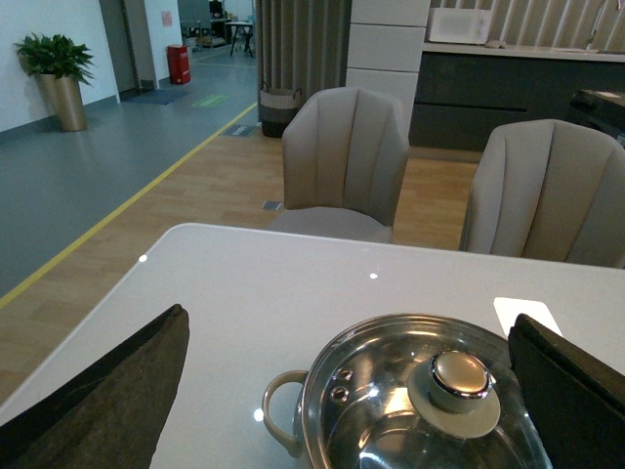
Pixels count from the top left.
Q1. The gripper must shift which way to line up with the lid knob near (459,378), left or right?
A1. Right

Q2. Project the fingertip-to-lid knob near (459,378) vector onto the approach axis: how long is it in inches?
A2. 4.5 inches

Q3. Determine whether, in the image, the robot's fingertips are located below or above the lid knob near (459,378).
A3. Above

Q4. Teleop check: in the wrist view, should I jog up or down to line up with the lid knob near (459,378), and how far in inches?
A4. 6.2 inches down

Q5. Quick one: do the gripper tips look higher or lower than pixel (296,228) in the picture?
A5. Lower

